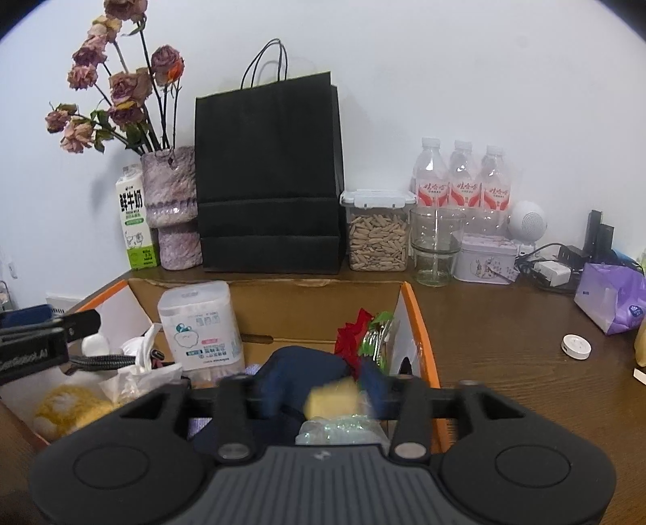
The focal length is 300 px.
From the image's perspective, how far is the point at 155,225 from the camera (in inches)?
19.93

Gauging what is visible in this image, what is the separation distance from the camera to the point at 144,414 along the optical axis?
0.226 feet

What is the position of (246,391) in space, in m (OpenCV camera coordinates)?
(-0.024, 0.031, 0.087)

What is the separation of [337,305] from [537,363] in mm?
226

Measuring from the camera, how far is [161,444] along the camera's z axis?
52 millimetres

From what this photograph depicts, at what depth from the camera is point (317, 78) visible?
37.3cm

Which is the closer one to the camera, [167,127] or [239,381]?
[239,381]

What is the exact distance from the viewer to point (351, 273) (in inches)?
19.72

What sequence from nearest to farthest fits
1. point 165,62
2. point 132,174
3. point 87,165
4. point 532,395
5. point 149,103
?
1. point 532,395
2. point 165,62
3. point 149,103
4. point 132,174
5. point 87,165

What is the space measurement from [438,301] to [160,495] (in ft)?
1.33

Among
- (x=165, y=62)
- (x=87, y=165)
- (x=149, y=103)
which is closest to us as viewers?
(x=165, y=62)

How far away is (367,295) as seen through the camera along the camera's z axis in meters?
0.29

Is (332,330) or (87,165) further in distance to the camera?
(87,165)

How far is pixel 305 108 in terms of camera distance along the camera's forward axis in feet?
1.32

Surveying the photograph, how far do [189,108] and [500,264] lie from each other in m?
0.69

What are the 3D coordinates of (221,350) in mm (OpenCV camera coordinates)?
(-90, 51, 248)

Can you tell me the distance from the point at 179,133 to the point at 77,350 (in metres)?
0.53

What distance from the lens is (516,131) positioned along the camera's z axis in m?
0.44

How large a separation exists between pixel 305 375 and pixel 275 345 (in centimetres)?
10.7

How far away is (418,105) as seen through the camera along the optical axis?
461 millimetres

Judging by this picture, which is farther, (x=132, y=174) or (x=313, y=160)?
(x=132, y=174)

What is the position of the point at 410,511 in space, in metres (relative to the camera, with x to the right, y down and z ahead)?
(0.014, 0.037, 0.038)

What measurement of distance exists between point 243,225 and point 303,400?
1.255 feet
